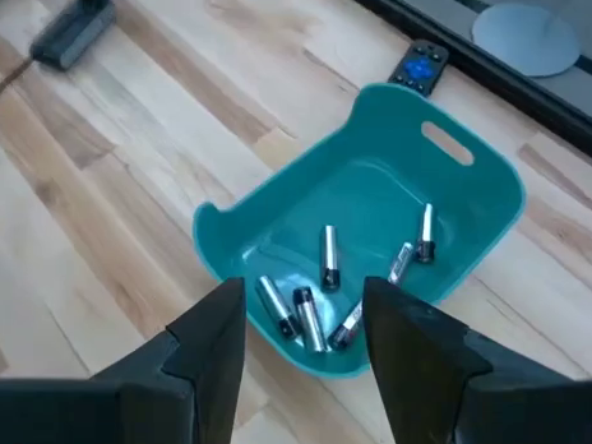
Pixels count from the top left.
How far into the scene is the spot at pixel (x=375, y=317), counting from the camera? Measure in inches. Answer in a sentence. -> The spot at pixel (x=375, y=317) has a depth from the camera of 3.6 inches.
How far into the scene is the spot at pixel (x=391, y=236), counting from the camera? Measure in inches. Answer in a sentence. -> The spot at pixel (x=391, y=236) has a depth from the camera of 13.9 inches.
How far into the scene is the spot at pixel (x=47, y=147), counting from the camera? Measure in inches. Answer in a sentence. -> The spot at pixel (x=47, y=147) has a depth from the camera of 14.8 inches.
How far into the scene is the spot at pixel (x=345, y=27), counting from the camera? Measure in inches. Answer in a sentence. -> The spot at pixel (x=345, y=27) has a depth from the camera of 18.2 inches.
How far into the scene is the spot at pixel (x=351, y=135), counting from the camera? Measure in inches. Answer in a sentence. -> The spot at pixel (x=351, y=135) has a depth from the camera of 13.8 inches.
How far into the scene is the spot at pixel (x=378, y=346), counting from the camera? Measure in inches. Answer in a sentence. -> The spot at pixel (x=378, y=346) has a depth from the camera of 3.6 inches.
